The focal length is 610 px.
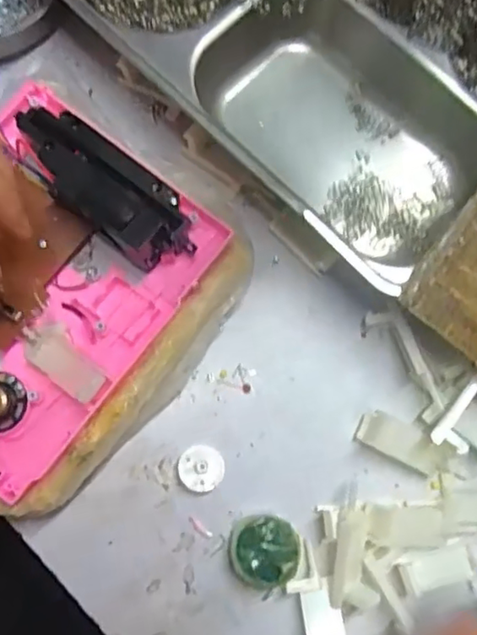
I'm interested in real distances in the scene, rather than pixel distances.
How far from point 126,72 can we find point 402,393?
0.771ft

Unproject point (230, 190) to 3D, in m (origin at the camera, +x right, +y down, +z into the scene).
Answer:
(-0.006, -0.071, 0.343)

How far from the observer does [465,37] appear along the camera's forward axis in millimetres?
327

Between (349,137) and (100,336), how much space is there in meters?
0.177

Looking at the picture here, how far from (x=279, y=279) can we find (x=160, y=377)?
8.7 centimetres

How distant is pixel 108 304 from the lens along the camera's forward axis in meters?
0.294

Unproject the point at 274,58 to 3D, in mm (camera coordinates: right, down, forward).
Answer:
(19, -145, 346)

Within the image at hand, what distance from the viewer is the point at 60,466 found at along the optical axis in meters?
0.272

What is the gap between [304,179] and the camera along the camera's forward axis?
0.343 meters

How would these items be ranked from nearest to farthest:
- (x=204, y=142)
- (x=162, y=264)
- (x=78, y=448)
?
(x=78, y=448) → (x=162, y=264) → (x=204, y=142)

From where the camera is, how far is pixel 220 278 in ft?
0.976

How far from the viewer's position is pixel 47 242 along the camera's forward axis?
0.294 meters

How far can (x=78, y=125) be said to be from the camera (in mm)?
293

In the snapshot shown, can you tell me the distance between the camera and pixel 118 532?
302 millimetres

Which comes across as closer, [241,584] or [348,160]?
[241,584]

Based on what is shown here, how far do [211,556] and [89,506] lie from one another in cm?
6.7

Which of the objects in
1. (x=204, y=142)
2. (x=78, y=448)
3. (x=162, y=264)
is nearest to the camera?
(x=78, y=448)

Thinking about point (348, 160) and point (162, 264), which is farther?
point (348, 160)

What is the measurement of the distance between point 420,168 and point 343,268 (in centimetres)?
7.1

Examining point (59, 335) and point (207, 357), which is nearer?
point (59, 335)

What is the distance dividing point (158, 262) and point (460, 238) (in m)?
0.144

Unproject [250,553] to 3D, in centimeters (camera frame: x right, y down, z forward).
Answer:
(0.5, 11.3, 28.9)

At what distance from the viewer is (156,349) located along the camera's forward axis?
0.930ft
